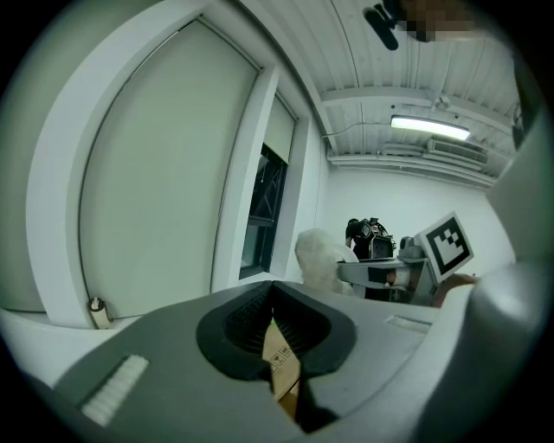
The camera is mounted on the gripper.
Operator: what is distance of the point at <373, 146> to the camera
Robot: Roughly 210.1 cm
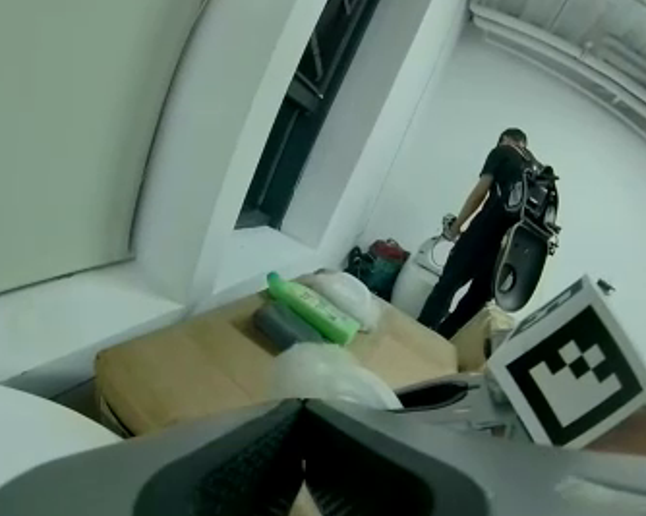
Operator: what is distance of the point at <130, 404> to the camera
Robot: Roughly 26.6 cm
